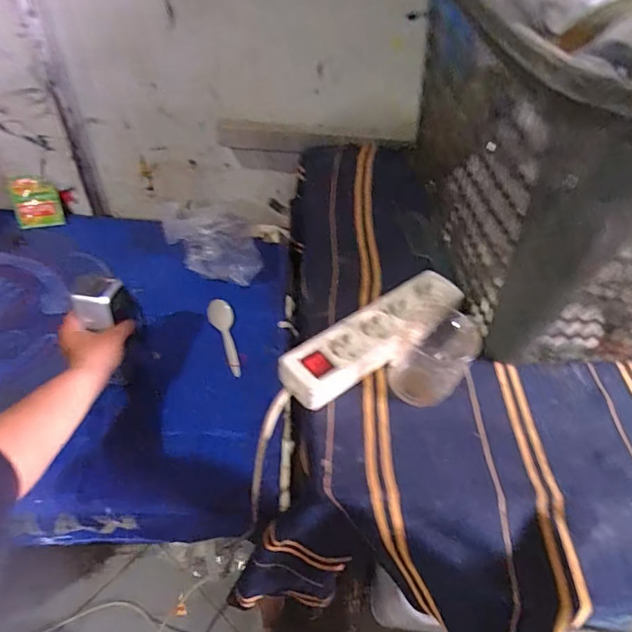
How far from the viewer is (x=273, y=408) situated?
0.446 metres

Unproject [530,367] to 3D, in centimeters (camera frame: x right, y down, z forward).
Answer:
(23.4, 5.8, 50.3)

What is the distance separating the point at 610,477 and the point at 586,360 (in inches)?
5.06

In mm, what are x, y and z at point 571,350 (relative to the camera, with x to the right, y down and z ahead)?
(269, 38, 485)

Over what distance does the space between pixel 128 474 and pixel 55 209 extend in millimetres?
558

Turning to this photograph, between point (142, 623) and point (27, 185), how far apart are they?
100.2 cm

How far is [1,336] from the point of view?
67.4 centimetres

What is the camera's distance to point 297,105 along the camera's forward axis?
0.793 metres

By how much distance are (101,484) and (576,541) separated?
50.8cm

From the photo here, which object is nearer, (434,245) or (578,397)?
(578,397)

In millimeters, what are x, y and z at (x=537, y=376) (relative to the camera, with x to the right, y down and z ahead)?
(242, 67, 500)

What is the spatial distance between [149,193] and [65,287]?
0.258 metres

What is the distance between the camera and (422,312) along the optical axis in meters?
0.529

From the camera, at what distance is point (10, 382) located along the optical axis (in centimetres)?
61.9

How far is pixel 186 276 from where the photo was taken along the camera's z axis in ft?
2.513

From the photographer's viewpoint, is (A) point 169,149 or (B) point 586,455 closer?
(B) point 586,455

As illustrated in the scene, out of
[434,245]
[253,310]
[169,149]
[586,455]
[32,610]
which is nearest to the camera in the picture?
[586,455]

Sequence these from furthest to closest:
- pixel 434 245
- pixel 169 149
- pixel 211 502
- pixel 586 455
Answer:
pixel 169 149 > pixel 434 245 > pixel 211 502 > pixel 586 455

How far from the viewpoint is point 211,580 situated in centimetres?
109.6

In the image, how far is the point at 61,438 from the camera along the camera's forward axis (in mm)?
442

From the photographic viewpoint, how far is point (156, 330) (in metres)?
0.718

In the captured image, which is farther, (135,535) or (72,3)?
(72,3)

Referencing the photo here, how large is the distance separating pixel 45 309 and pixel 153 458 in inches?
12.64
